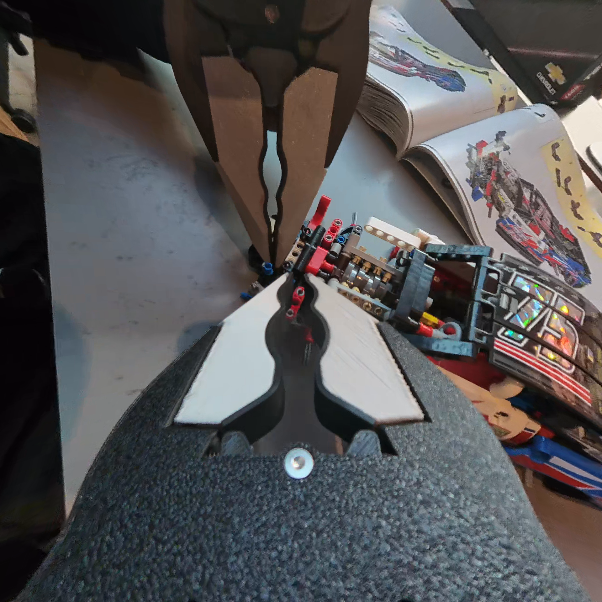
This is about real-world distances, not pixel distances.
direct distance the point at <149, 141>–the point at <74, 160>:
2 in
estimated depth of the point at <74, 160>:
8 in
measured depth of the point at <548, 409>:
5 in
